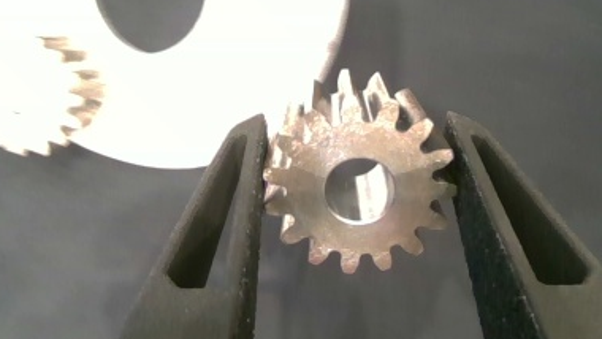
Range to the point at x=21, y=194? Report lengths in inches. 8.7 in.
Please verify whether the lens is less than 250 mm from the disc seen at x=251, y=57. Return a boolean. True
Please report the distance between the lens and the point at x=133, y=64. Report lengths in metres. 0.195 m.
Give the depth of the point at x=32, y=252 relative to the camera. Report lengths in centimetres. 22.8 cm.
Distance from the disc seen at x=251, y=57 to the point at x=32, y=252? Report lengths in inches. 5.2 in.
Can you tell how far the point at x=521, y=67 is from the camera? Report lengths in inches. 7.4 in.
